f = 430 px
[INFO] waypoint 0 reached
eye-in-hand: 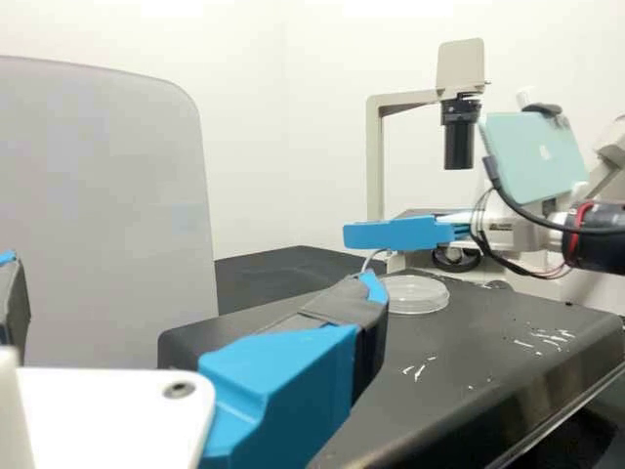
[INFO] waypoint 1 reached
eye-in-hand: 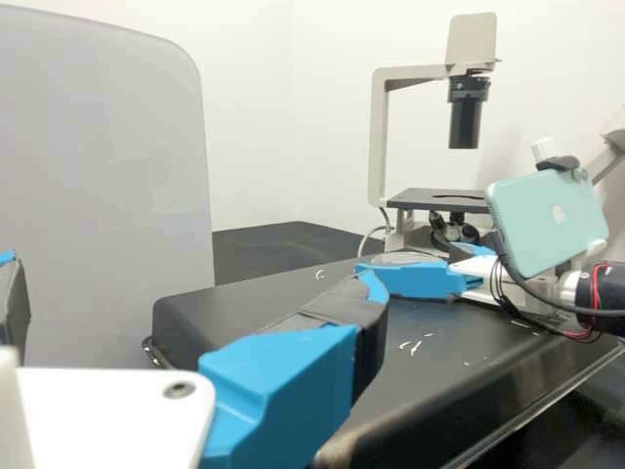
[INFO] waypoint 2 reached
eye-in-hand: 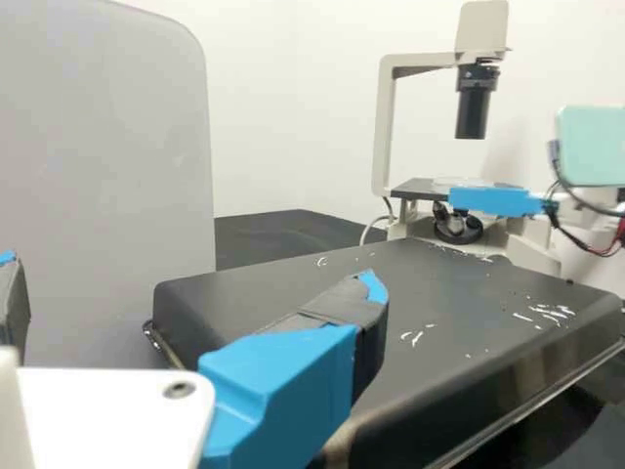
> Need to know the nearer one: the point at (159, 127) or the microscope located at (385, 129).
point at (159, 127)
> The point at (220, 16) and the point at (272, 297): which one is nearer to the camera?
point at (272, 297)
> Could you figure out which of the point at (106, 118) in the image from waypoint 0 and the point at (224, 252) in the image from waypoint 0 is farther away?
point at (224, 252) in the image from waypoint 0
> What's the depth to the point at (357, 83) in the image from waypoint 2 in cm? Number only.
98.8
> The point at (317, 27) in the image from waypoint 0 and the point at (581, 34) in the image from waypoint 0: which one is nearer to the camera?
point at (581, 34) in the image from waypoint 0
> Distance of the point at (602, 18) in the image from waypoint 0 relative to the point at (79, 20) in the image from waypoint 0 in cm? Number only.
88.6
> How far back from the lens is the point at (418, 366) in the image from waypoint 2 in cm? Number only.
25.6
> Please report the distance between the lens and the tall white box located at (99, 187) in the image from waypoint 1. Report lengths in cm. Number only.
34.4
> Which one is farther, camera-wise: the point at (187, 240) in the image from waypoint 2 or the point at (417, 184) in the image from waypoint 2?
point at (417, 184) in the image from waypoint 2
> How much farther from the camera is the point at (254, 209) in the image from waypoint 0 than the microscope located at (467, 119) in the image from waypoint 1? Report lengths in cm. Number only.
54.2
